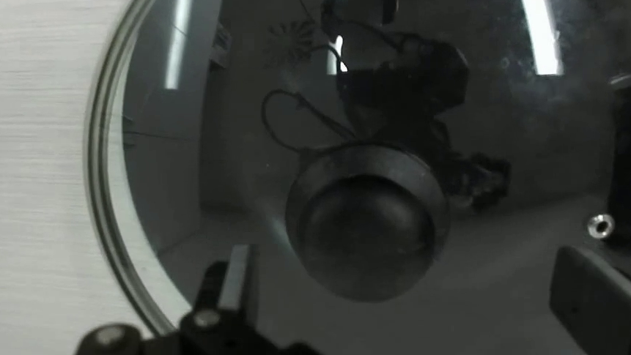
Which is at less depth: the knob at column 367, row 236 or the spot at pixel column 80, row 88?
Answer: the knob at column 367, row 236
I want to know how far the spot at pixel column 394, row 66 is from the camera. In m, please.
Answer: 0.299 m
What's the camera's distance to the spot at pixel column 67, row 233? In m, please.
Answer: 0.412 m
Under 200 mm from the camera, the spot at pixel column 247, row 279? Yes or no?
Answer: yes
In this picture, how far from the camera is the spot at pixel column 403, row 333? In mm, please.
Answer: 336 mm
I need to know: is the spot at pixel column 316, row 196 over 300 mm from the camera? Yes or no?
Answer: no
